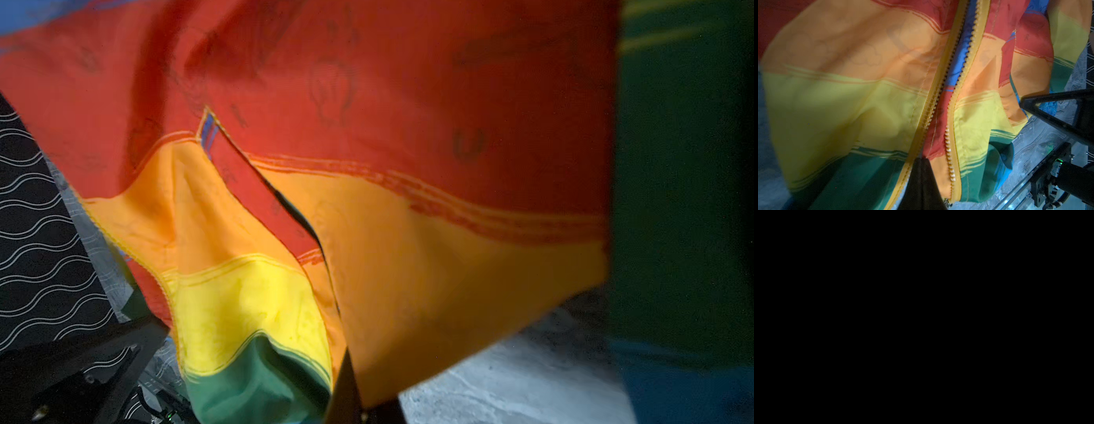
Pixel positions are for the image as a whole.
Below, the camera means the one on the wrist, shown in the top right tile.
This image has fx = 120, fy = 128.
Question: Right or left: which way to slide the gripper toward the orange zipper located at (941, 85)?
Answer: right

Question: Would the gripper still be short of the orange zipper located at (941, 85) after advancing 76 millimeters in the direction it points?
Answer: nope

